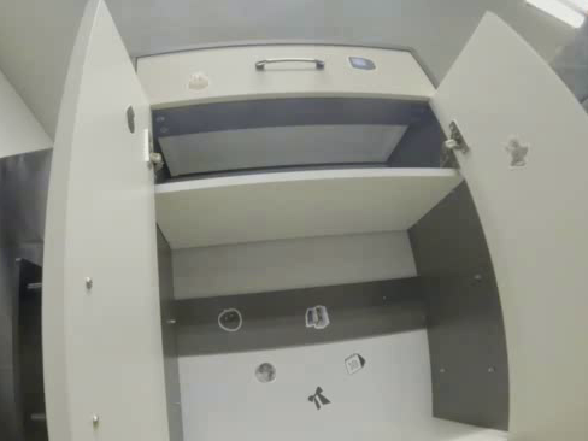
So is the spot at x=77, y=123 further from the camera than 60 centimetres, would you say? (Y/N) N
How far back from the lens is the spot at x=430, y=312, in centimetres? In camera coordinates, the spot at x=430, y=312 has a depth of 68.4 centimetres.
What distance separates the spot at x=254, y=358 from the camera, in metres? The estimated depth of the spot at x=254, y=358 from the camera is 0.635 metres.
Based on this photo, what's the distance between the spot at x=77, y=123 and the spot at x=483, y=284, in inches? distance from the spot at x=77, y=123 to the spot at x=483, y=284 is roughly 22.5 inches
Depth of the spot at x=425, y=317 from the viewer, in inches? The distance from the camera to the spot at x=425, y=317 is 27.2 inches.
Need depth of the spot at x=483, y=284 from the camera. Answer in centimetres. Along the camera's viewing axis, the spot at x=483, y=284 is 54.2 centimetres out.
